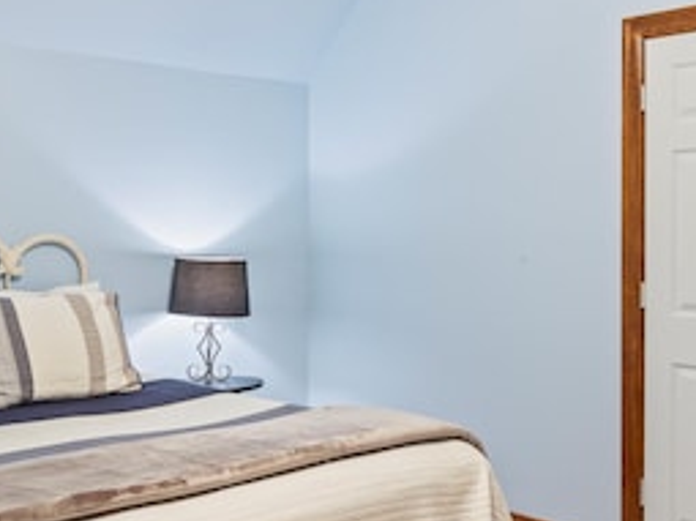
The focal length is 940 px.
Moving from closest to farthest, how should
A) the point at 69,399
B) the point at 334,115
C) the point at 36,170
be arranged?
the point at 69,399, the point at 36,170, the point at 334,115

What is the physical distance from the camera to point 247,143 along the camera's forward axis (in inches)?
179

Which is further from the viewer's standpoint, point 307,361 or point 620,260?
point 307,361

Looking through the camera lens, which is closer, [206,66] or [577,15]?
[577,15]

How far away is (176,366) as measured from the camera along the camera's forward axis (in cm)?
430

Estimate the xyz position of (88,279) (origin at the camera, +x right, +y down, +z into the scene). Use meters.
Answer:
(-1.09, 0.08, 3.88)

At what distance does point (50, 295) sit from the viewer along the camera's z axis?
10.8 ft

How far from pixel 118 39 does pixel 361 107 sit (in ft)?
3.91

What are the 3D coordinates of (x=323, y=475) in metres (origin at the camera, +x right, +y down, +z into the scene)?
(-0.06, 0.50, 2.18)

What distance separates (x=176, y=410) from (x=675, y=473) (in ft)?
5.79

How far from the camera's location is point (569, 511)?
3671 mm

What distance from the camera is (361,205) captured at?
4.51 m

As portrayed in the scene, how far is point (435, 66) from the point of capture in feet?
13.5

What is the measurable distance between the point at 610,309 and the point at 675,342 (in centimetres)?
27

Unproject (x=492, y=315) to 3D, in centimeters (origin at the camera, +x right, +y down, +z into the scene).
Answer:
(60, 22, 392)

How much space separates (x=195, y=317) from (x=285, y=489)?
2.27 meters

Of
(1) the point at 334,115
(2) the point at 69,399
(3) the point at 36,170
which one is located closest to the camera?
(2) the point at 69,399

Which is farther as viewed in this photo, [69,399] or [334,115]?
[334,115]

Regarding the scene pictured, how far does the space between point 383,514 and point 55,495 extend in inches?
29.7

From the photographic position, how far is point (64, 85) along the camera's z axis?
3.88m

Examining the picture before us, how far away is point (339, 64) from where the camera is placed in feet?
15.1

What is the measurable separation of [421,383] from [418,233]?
0.68m

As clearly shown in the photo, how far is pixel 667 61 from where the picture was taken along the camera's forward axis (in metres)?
3.33
